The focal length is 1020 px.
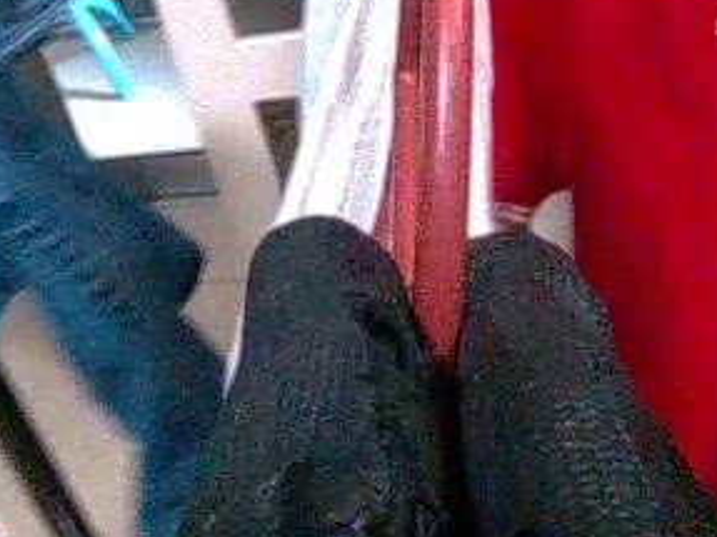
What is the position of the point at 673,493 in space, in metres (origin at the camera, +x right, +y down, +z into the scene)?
(0.019, 0.014, 0.064)

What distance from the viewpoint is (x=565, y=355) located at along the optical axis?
0.240 feet

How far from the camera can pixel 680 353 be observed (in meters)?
0.436

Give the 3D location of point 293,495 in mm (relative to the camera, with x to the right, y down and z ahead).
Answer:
(-4, 14, 62)

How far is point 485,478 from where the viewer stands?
6.8 cm

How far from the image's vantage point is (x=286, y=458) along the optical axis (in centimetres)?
6.4

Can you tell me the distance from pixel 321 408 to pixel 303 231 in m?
0.028

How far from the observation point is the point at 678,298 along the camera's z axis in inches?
16.62

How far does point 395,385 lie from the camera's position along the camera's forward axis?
71 mm

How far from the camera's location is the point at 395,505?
0.063 meters

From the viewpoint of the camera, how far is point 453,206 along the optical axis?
0.300 feet

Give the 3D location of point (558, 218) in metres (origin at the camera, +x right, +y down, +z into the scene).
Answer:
(0.101, -0.026, 0.512)

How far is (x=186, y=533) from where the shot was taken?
66 mm

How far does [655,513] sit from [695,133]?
0.336 meters
